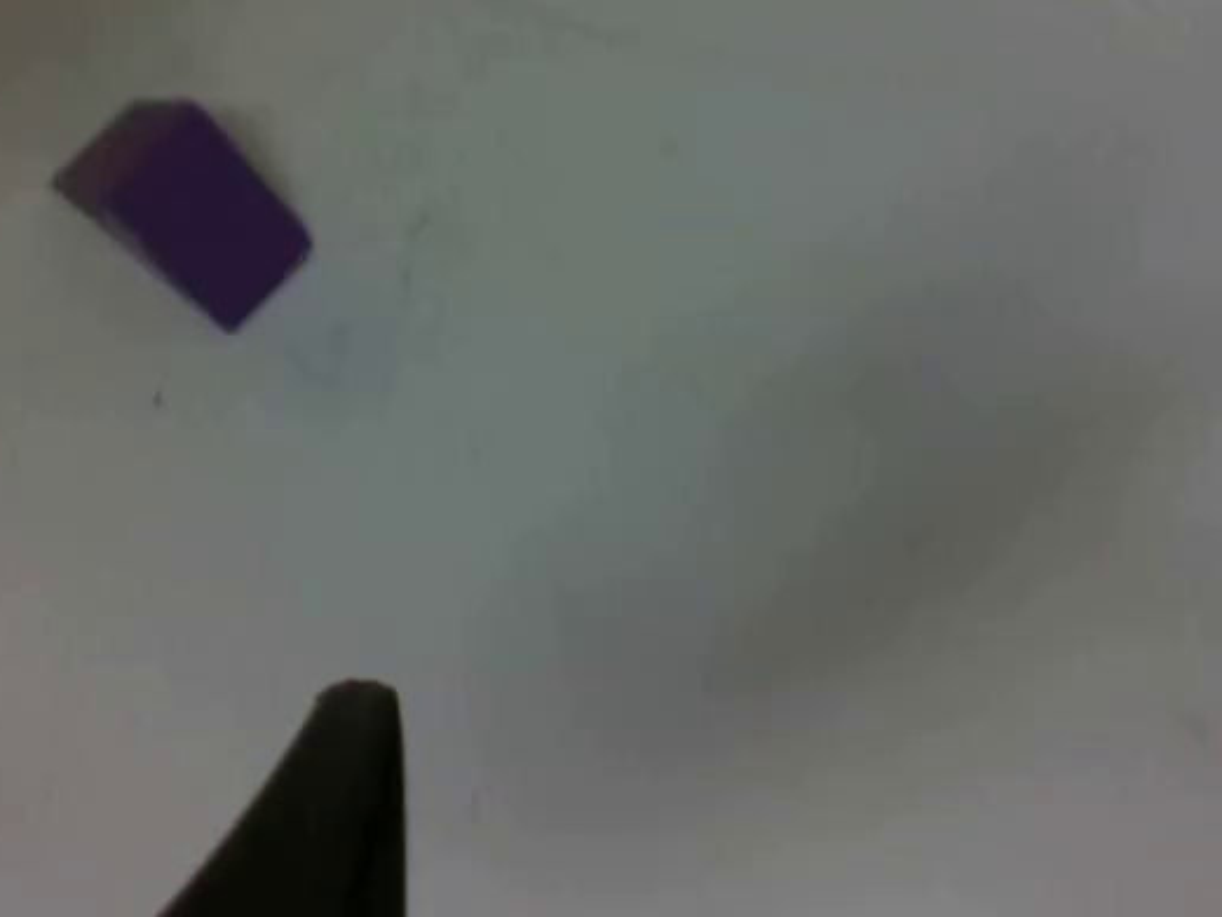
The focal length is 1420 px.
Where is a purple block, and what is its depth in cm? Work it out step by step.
Position in the image: (172, 188)
Edge pixels: (109, 128), (270, 289)
Apparent size = √((270 − 109)² + (289 − 128)²) = 228 px
Physical size ≈ 5.7 cm
Depth = focal length × physical size / apparent size = 1420 × 5.7 / 228 = 35.5 cm
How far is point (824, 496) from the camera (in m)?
0.316
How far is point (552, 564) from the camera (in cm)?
31.0
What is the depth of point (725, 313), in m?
0.333
